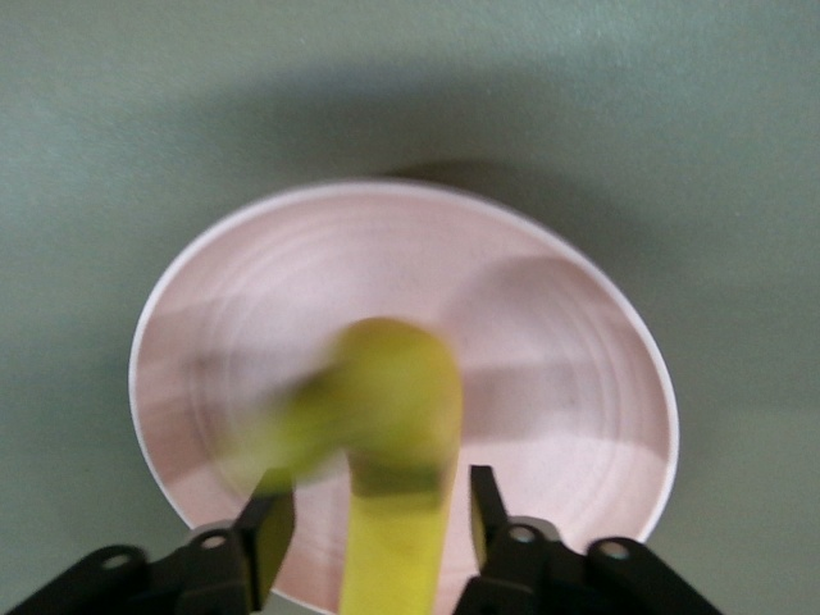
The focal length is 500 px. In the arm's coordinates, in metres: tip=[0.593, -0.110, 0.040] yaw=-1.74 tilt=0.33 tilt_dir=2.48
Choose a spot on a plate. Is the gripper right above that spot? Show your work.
Plate: at (537, 358)
Where the gripper would land: (380, 490)
Error right in the image: about 0.049 m
Error up in the image: about 0.037 m
Image right, in the arm's axes = (cos(yaw), sin(yaw)) = (cos(-1.74), sin(-1.74)) = (-0.168, -0.986)
Image up, in the arm's axes = (-sin(yaw), cos(yaw)) = (0.986, -0.168)
Move = error right * image right + error up * image up = 0.049 * (-0.168, -0.986) + 0.037 * (0.986, -0.168) = (0.028, -0.055) m
New position = tip + move = (0.593, -0.110) + (0.028, -0.055) = (0.621, -0.165) m
Length of the move = sqrt(0.028^2 + (-0.055)^2) = 0.062 m
Lined up (within 0.02 m)? 0.062 >= 0.02, so no
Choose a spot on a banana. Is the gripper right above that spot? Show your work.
Banana: at (390, 411)
Where the gripper would land: (380, 490)
Error right in the image: about 0.006 m
Error up in the image: about 0.037 m
Image right, in the arm's axes = (cos(yaw), sin(yaw)) = (cos(-1.74), sin(-1.74)) = (-0.168, -0.986)
Image up, in the arm's axes = (-sin(yaw), cos(yaw)) = (0.986, -0.168)
Move = error right * image right + error up * image up = 0.006 * (-0.168, -0.986) + 0.037 * (0.986, -0.168) = (0.035, -0.012) m
New position = tip + move = (0.593, -0.110) + (0.035, -0.012) = (0.628, -0.122) m
Length of the move = sqrt(0.035^2 + (-0.012)^2) = 0.037 m
Lined up (within 0.02 m)? 0.037 >= 0.02, so no
